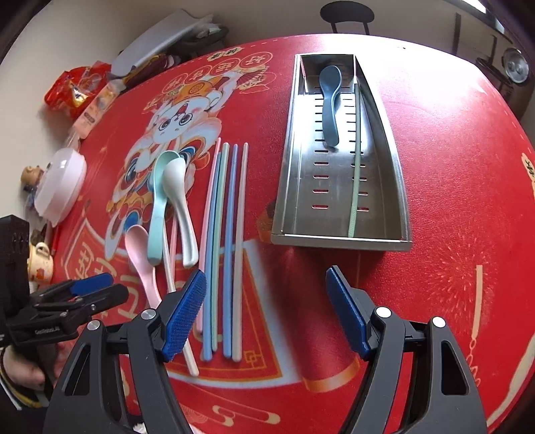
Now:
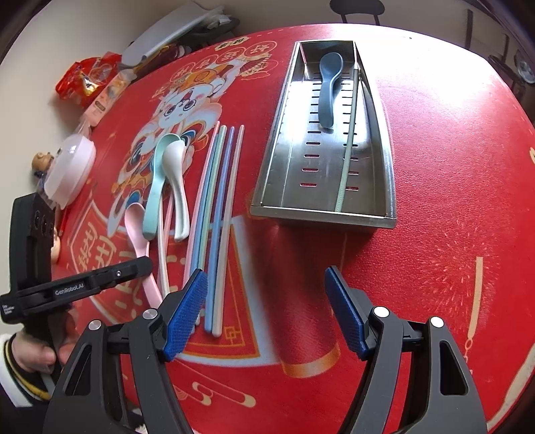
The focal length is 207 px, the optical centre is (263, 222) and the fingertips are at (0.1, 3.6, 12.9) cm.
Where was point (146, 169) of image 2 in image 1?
[143, 188]
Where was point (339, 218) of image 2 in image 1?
[357, 244]
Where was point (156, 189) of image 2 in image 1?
[159, 212]
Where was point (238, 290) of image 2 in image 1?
[256, 315]
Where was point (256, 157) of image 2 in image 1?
[264, 178]
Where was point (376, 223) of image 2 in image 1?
[392, 247]
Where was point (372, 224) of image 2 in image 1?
[388, 248]
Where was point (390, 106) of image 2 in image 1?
[392, 123]
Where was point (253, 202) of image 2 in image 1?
[274, 230]
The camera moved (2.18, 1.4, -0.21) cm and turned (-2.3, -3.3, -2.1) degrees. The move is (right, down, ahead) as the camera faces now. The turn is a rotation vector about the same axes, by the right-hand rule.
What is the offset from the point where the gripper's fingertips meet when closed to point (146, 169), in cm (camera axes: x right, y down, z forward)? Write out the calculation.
Same point in image 1: (143, 188)
Lens distortion: too large to triangulate
Depth by eye ≈ 27.5 cm
Right of the camera ≈ -18.1 cm
Down from the camera ≈ -8.1 cm
Offset = (right, down, depth) - fingertips = (-18.1, -8.1, 27.5) - (0.1, 3.6, 12.9) = (-18.2, -11.7, 14.6) cm
Is that point where the fingertips would close? no
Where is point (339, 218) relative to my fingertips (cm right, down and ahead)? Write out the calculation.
Same point in image 1: (357, 244)
Lens distortion: too large to triangulate
Depth by eye ≈ 12.0 cm
Right of the camera ≈ 4.6 cm
Down from the camera ≈ -0.2 cm
Offset = (right, down, depth) - fingertips = (4.6, -0.2, 12.0) - (0.1, 3.6, 12.9) = (4.5, -3.8, -0.9) cm
Is that point where the fingertips would close? no
